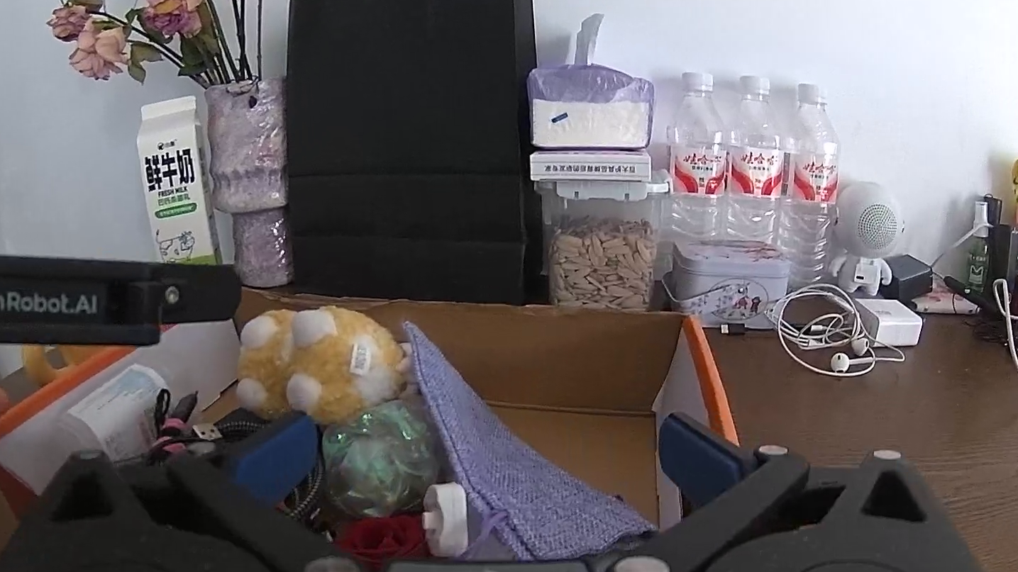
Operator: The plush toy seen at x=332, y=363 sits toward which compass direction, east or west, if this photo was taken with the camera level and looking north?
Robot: West
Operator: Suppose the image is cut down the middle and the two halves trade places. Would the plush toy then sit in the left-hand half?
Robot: No
